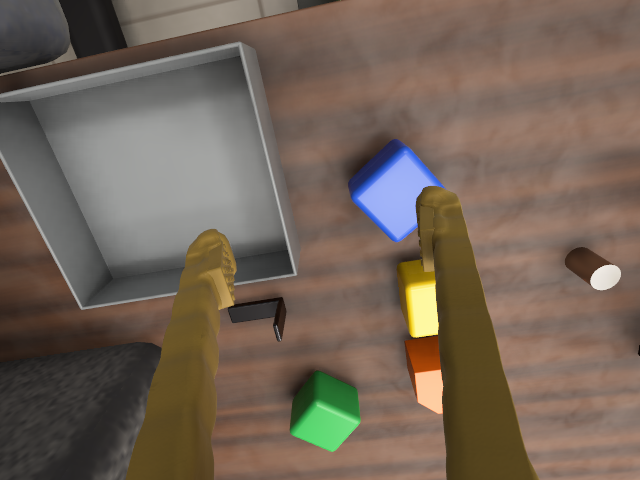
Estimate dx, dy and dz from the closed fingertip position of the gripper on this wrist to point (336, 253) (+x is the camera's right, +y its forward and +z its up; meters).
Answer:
(0.015, 0.187, -0.017)

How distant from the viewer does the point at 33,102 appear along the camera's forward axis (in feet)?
0.998

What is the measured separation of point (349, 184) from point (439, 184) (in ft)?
0.247

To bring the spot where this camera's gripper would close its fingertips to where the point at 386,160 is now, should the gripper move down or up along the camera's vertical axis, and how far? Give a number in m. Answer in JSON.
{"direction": "up", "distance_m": 0.058}

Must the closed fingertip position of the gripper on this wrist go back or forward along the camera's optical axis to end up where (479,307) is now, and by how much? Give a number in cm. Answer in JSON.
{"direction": "back", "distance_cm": 8.4}

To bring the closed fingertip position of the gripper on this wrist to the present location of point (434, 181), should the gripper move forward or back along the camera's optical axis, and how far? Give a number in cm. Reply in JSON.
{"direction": "forward", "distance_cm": 10.7}

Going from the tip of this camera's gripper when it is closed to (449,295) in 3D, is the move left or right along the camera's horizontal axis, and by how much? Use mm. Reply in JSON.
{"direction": "right", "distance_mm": 33}

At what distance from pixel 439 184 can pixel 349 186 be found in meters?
0.074

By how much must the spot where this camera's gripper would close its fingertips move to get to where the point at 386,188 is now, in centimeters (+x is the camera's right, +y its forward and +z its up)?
(5.1, 10.9, 3.6)

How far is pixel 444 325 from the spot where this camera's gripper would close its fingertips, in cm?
9.5

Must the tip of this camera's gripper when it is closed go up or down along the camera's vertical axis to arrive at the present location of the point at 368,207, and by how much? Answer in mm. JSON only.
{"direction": "up", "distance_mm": 22}

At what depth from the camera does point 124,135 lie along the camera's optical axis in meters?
0.314

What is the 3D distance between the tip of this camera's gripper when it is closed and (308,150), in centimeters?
16.6

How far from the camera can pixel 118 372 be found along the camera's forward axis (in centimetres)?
36.4

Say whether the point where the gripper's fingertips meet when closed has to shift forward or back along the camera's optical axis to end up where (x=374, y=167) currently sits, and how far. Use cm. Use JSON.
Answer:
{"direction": "forward", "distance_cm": 11.6}

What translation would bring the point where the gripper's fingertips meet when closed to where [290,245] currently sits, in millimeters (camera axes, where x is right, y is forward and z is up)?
(-26, 126, -8)

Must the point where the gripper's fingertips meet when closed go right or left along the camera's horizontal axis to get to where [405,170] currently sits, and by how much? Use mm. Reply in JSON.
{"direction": "right", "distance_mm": 64}

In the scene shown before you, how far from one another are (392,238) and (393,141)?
0.082 meters

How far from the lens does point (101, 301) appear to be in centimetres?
32.7

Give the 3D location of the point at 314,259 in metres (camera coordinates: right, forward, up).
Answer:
(-0.006, 0.363, -0.020)
